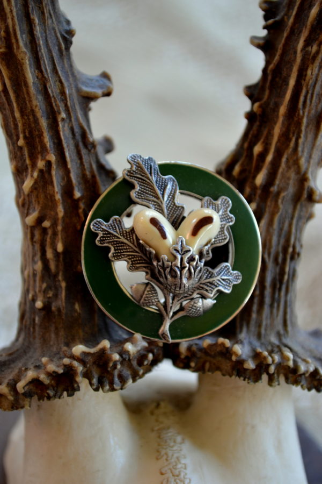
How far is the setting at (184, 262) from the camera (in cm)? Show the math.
Opposite edges: (131, 154), (228, 293)
True span: about 3.7 cm
Span in pixels = sqrt((228 - 131)^2 + (293 - 154)^2) = 169 px
Focal length: about 970 px
Depth = focal length * true span / span in pixels = 970 * 3.7 / 169 = 21.2 cm
